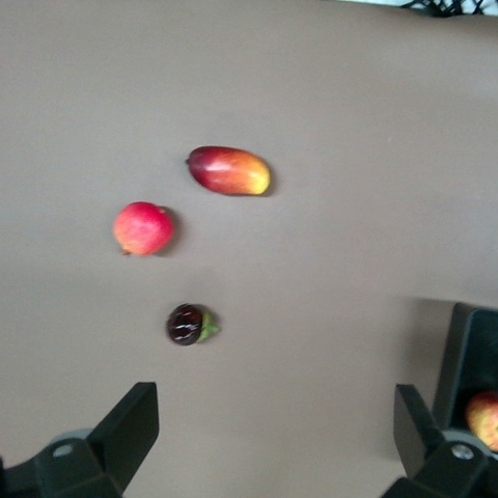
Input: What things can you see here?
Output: A red and yellow mango-like fruit, a round pinkish-red fruit, a small dark purple eggplant-like item with a green top, a dark container with a red and yellow fruit in it, and two black gripper jaws.
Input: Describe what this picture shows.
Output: Seen from above, a few pieces of what look like toy fruit and vegetables lie on a plain greyish surface, with black gripper jaws at the bottom and a dark container holding another red and yellow fruit at the right edge.
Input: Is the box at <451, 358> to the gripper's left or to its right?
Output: Right.
